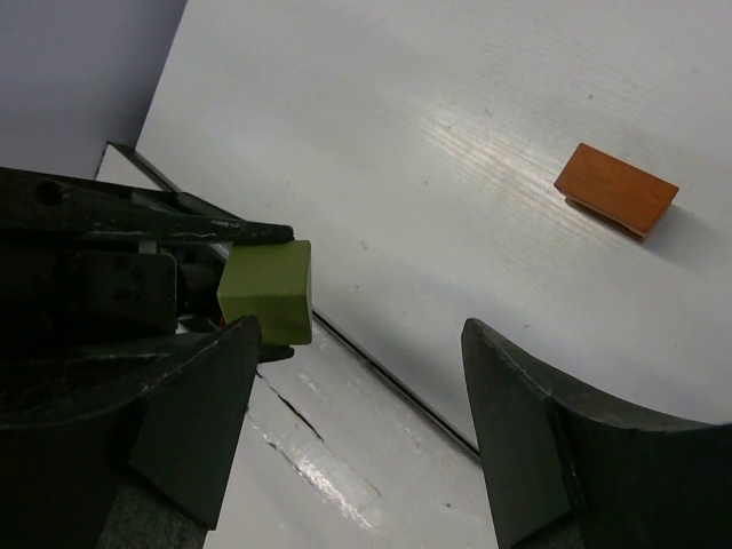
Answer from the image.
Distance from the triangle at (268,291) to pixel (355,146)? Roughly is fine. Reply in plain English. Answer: Somewhere around 31 cm.
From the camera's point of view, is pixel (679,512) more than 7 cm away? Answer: No.
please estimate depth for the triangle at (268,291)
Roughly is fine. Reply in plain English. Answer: The depth is 15 cm.
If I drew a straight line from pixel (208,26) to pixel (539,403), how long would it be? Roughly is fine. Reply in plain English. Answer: The distance is about 61 cm.
